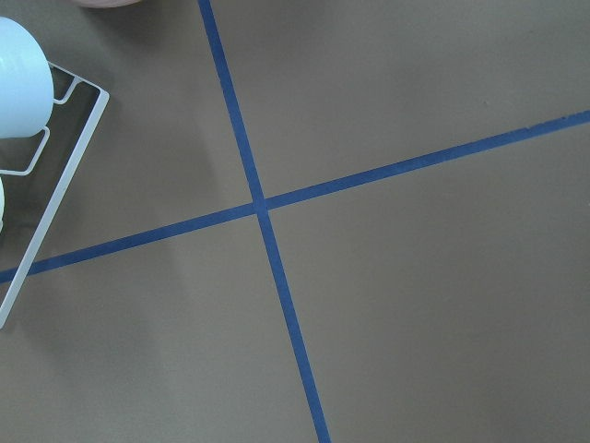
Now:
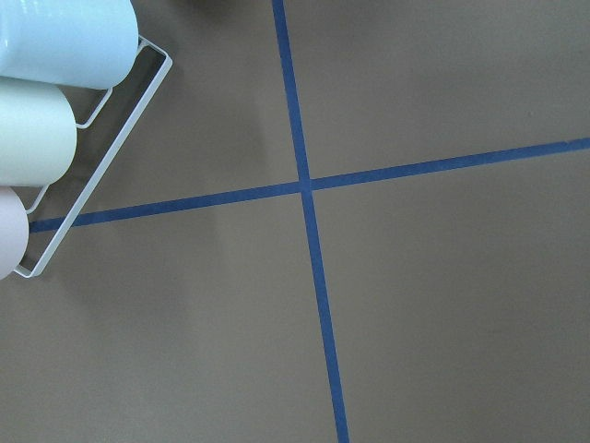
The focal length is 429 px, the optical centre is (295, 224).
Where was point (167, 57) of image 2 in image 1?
[102, 91]
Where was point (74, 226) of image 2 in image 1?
[29, 275]
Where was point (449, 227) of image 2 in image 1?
[414, 231]
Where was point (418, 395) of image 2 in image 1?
[403, 409]
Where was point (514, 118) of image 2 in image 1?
[470, 110]
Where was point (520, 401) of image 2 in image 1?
[510, 403]
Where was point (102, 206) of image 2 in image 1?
[56, 251]
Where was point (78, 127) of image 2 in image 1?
[18, 175]
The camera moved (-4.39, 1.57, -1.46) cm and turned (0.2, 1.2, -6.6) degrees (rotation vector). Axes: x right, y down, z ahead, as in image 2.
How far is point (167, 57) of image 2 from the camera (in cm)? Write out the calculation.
In image 1: (102, 91)
Lens distortion: small
Corrected for the turn = (102, 91) rotated by (-0.2, -1.2, 6.6) degrees = (108, 69)
Disparity in x = 108 − 167 = -59 px
Pixels from centre = 108 − 295 = -187 px
Depth = (focal length × move right − pixels from centre × move ahead) ÷ disparity = (429 × (-4.39) − (-187) × (-1.46)) ÷ (-59) = (-1883.31 − 273.02) ÷ (-59) = -2156.33 ÷ (-59) = 36.5 cm
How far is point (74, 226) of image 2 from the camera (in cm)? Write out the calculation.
In image 1: (29, 275)
Lens distortion: small
Corrected for the turn = (29, 275) rotated by (-0.2, -1.2, 6.6) degrees = (12, 245)
Disparity in x = 12 − 74 = -62 px
Pixels from centre = 12 − 295 = -283 px
Depth = (focal length × move right − pixels from centre × move ahead) ÷ disparity = (429 × (-4.39) − (-283) × (-1.46)) ÷ (-62) = (-1883.31 − 413.18) ÷ (-62) = -2296.49 ÷ (-62) = 37.0 cm
